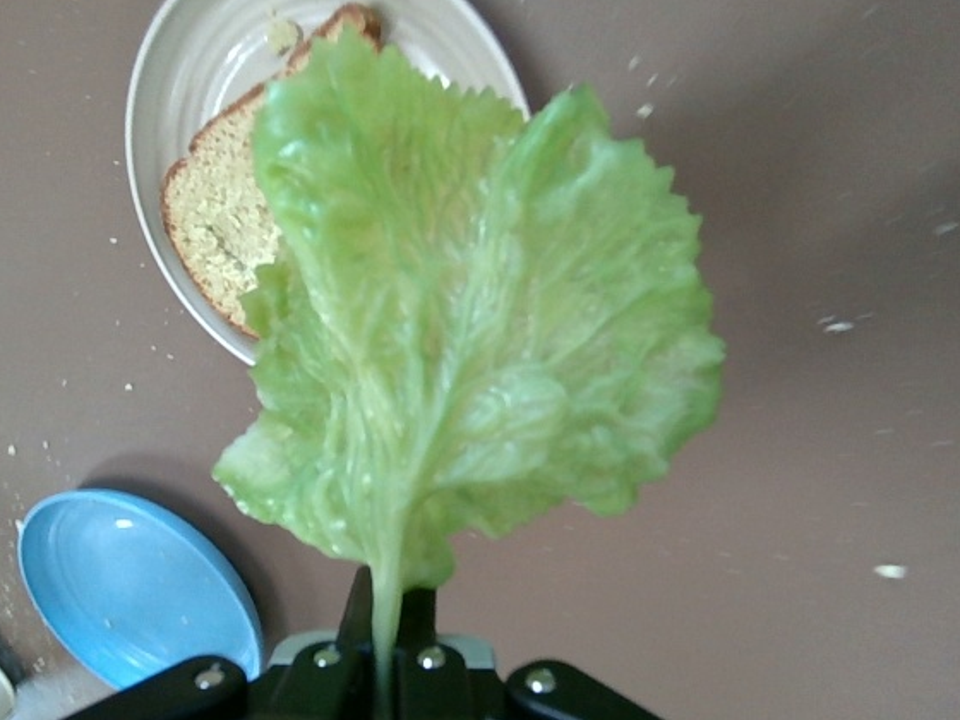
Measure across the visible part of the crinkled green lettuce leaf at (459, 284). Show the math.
Real span ≈ 12.8 cm
Edge pixels: (215, 475), (640, 145)
Apparent span = √((640 - 215)² + (475 - 145)²) = 538 px
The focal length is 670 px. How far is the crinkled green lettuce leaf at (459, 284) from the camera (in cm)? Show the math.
Distance from the camera = focal length · real span / apparent span = 670 · 12.8 / 538 = 15.9 cm
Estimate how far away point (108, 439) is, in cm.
44.3
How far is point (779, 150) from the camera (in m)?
0.26
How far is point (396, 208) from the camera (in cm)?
15.1
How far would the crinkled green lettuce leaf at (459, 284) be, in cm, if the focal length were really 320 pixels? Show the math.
Distance from the camera = focal length · real span / apparent span = 320 · 12.8 / 538 = 7.6 cm
